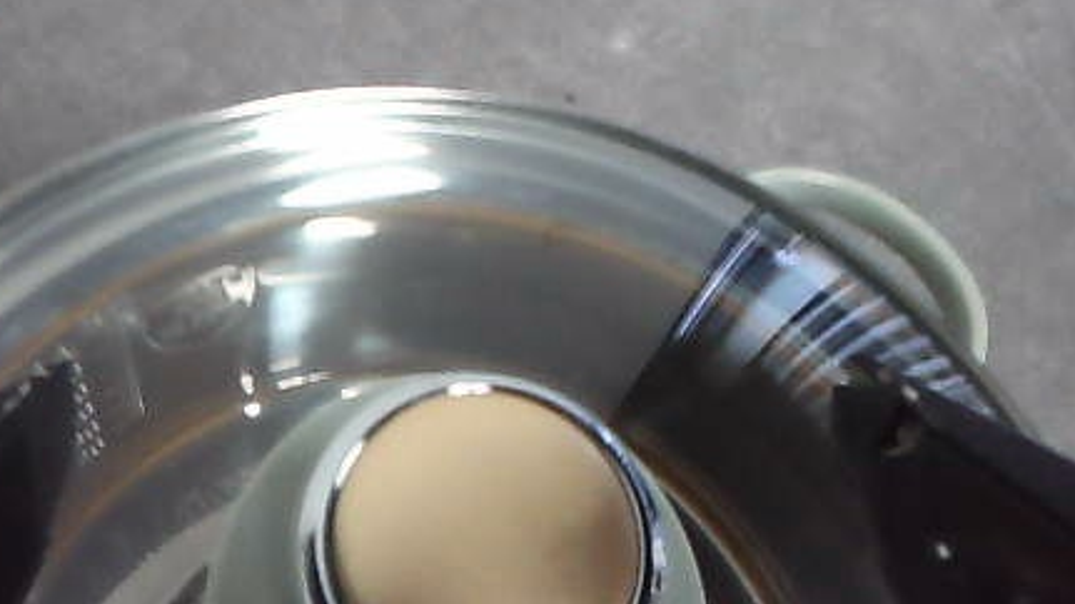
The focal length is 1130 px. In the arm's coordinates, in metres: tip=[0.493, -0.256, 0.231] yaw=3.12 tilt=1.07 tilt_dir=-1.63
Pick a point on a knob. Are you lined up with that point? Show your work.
Knob: at (490, 550)
Spot straight below the gripper: (446, 478)
Offset right in the picture ≈ 0.005 m
Offset up in the picture ≈ -0.010 m
Picture right, in the arm's axes = (cos(yaw), sin(yaw)) = (cos(3.12), sin(3.12)) = (-1.000, 0.022)
Picture up, in the arm's axes = (-sin(yaw), cos(yaw)) = (-0.022, -1.000)
Move = offset right · picture right + offset up · picture up = 0.005 · (-1.000, 0.022) + (-0.010) · (-0.022, -1.000) = (-0.005, 0.010) m
Goal = tip + move = (0.493, -0.256) + (-0.005, 0.010) = (0.488, -0.246) m
Length of the move = √((-0.005)² + 0.010²) = 0.011 m
Lined up (within 0.02 m)? 0.011 < 0.02, so yes
